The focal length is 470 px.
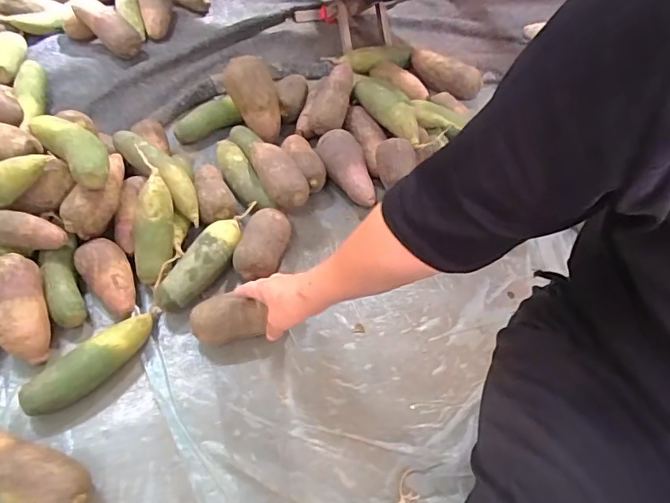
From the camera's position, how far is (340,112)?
920 mm

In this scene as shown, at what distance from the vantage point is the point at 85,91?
1.019 m

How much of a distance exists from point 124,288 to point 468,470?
54.3 centimetres

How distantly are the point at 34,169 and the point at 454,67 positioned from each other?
2.864 feet

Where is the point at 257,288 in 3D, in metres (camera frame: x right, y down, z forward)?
(-0.100, 0.047, 0.603)

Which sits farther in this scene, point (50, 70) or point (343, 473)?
point (50, 70)

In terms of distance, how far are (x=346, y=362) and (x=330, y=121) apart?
46.8cm

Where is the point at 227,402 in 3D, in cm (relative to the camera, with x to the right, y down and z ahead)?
(-14.9, 20.8, 64.4)

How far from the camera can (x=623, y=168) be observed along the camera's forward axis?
18.6 cm

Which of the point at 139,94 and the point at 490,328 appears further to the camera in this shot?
the point at 139,94

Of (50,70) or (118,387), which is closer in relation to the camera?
(118,387)

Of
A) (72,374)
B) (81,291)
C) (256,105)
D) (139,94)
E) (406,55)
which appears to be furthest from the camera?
(406,55)

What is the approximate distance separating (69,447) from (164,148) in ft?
1.731

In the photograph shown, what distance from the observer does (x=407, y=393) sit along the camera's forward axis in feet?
2.230

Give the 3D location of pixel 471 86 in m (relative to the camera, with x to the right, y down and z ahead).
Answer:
(0.315, -0.380, 1.112)

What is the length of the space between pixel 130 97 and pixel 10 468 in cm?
76.3

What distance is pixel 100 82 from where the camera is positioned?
3.421 feet

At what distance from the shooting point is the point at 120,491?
0.565m

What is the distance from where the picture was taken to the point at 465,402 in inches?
26.62

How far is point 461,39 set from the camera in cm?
128.5

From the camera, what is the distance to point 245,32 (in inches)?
46.05

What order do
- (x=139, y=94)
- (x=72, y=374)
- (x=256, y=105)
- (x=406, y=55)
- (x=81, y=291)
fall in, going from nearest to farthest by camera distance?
(x=72, y=374), (x=81, y=291), (x=256, y=105), (x=139, y=94), (x=406, y=55)

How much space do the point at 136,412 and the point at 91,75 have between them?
81.8 cm
